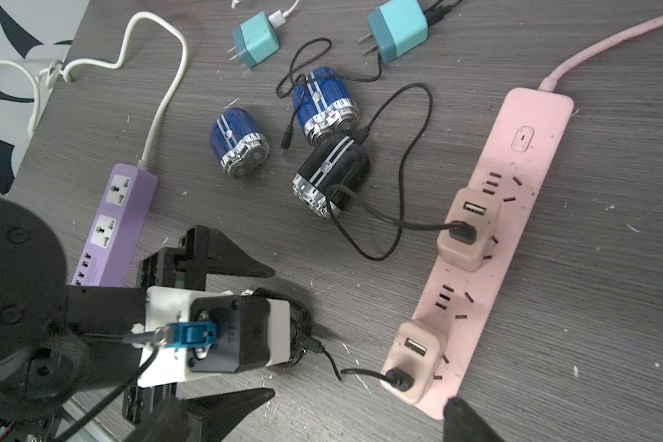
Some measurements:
**Question:** For this image, determine the depth of the purple power strip at column 103, row 265. Use cm. A rough figure will do. Digits only.
**Answer:** 39

**Question:** I'm wondering whether the blue white-striped shaver at column 239, row 142 is less wide than 9 centimeters. (Y/N)
**Answer:** Y

**Question:** Which one is farther, camera-wise: the blue white-striped shaver at column 239, row 142 or the pink power strip at column 522, row 145?
**Answer:** blue white-striped shaver

